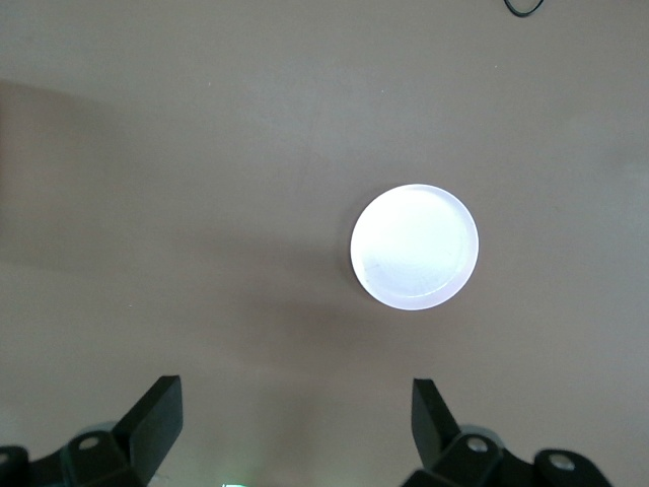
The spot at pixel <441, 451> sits 113 mm from the camera.
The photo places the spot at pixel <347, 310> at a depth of 605 mm.
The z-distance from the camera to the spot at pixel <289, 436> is 645 mm.
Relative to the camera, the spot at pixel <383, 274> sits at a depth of 587 mm.
